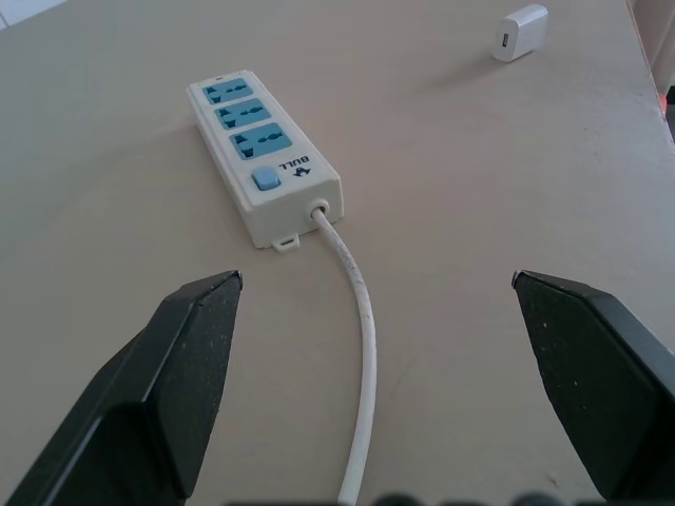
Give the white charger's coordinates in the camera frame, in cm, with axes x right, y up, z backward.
16.1, 19.6, -35.9
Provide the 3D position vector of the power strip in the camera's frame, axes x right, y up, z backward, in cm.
-3.3, 4.3, -23.1
